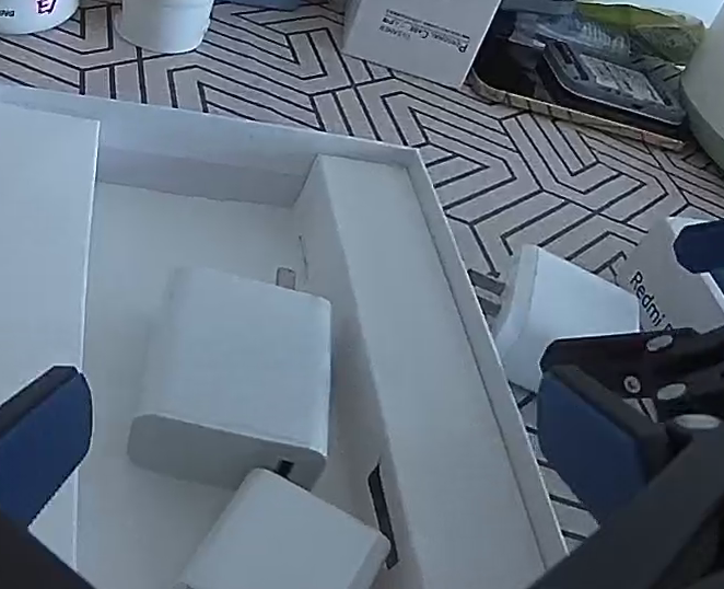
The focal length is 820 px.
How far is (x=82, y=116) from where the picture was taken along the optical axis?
26.9 centimetres

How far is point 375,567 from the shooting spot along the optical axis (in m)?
0.202

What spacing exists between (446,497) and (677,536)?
0.478 ft

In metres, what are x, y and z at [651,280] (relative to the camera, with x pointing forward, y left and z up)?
(0.344, -0.127, 0.004)

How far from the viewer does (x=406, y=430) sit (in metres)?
0.227

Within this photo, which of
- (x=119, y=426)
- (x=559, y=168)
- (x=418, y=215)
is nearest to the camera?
(x=119, y=426)

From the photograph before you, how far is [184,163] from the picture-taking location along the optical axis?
0.294 m

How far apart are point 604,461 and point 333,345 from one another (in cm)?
15.0

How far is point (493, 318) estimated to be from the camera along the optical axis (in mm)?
319

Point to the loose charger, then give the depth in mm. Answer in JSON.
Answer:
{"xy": [568, 301], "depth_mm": 293}

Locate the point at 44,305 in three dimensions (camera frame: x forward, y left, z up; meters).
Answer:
(0.210, 0.086, -0.005)

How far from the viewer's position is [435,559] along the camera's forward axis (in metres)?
0.201

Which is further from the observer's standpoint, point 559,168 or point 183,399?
point 559,168

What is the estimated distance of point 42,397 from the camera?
12.2cm

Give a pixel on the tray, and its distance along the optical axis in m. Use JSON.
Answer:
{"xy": [19, 214], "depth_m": 0.228}

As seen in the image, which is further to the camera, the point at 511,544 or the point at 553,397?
the point at 511,544

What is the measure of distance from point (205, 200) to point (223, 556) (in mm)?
155

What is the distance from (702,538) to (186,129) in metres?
0.245

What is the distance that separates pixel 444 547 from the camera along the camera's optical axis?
0.669 feet
